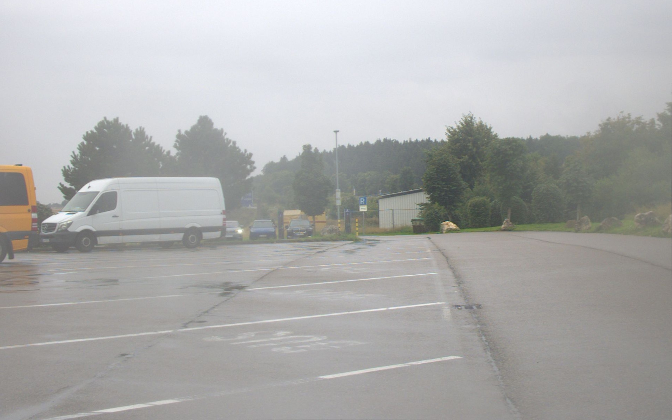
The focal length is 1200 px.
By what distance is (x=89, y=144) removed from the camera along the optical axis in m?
48.2

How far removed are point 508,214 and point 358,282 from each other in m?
59.8

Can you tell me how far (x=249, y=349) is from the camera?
10992mm

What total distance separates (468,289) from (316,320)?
4272mm

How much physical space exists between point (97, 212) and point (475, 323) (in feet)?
96.5

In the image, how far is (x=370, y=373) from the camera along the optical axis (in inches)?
371

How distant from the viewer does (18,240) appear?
27.8 m

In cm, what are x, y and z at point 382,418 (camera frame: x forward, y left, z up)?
(778, -32, -137)

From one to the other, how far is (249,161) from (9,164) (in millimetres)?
24967

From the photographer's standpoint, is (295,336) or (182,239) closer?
(295,336)

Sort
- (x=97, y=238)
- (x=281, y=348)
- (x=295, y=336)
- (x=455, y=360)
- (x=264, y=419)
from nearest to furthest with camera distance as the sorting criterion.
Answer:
(x=264, y=419) < (x=455, y=360) < (x=281, y=348) < (x=295, y=336) < (x=97, y=238)

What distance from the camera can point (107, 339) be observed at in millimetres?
12003

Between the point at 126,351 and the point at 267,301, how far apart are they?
15.9 feet

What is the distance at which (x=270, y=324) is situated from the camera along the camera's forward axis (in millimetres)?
13202

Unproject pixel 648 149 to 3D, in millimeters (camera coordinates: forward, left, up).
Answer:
(75473, -19816, 3534)

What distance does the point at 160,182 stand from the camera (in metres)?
42.6

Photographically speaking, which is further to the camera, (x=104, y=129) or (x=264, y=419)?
(x=104, y=129)

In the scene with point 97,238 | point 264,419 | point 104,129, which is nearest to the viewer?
point 264,419

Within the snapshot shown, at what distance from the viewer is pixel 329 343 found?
1146 cm

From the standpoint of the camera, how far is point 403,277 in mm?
19303

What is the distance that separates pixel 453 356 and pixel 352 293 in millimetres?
6217

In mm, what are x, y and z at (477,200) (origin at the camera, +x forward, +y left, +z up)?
(77745, -9328, 380)

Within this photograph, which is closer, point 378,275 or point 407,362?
point 407,362
